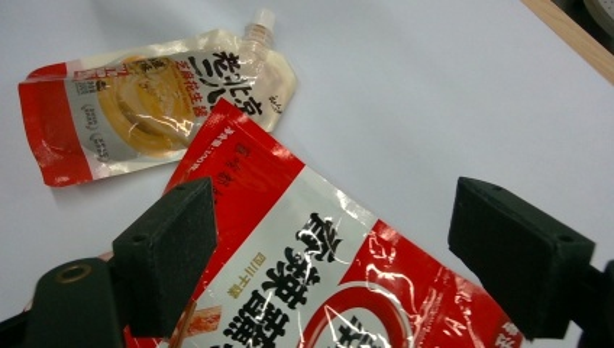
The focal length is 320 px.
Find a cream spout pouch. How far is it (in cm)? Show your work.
Position in the image: (116, 106)
Edge pixels: (28, 134), (290, 67)
Size in the image = sqrt((290 - 28)**2 + (134 - 67)**2) = 270 px
Actual size ~ 16.2 cm
Depth = focal length * actual size / size in the image = 320 * 16.2 / 270 = 19.2 cm
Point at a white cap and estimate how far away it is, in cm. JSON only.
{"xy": [265, 16], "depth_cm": 22.8}
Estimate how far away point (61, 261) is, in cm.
16.2
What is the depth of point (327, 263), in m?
0.181
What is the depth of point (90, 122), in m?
0.173
